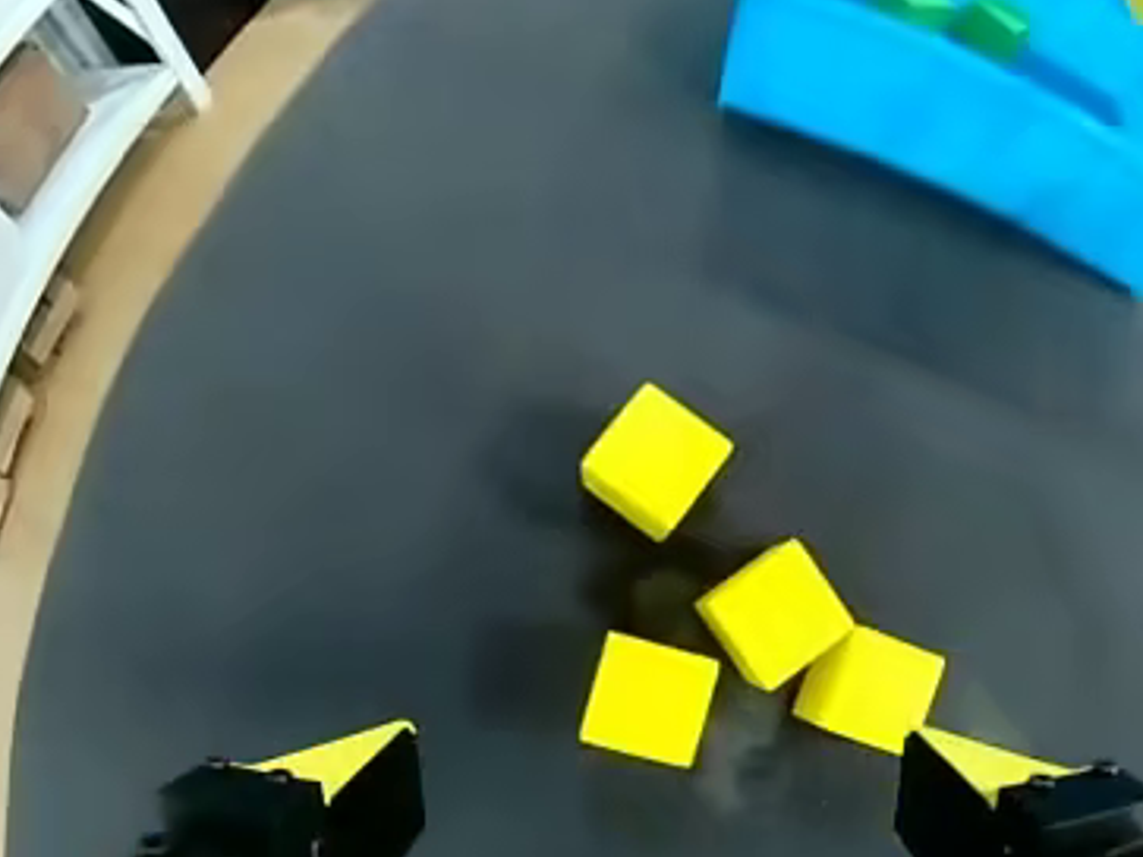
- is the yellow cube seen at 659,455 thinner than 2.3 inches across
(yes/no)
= yes
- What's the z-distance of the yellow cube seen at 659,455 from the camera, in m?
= 0.178
